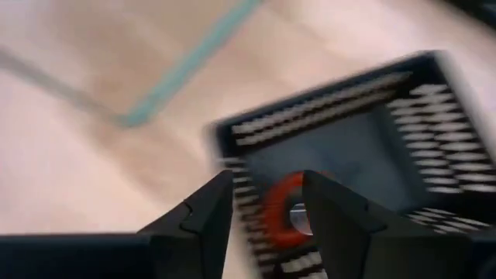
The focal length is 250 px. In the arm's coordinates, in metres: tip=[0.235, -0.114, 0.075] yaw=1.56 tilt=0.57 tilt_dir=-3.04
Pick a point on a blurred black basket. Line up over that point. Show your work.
Blurred black basket: pixel (372, 147)
Spot straight below the gripper: (269, 185)
Gap right in the image ≈ 0.081 m
Gap up in the image ≈ 0.029 m
Image right, in the arm's axes = (cos(yaw), sin(yaw)) = (cos(1.56), sin(1.56)) = (0.011, 1.000)
Image up, in the arm's axes = (-sin(yaw), cos(yaw)) = (-1.000, 0.011)
Move = gap right * image right + gap up * image up = 0.081 * (0.011, 1.000) + 0.029 * (-1.000, 0.011) = (-0.028, 0.081) m
Target = tip + move = (0.235, -0.114) + (-0.028, 0.081) = (0.207, -0.033) m
Distance to move = sqrt((-0.028)^2 + 0.081^2) = 0.086 m
Lined up already (within 0.02 m)? 0.086 >= 0.02, so no
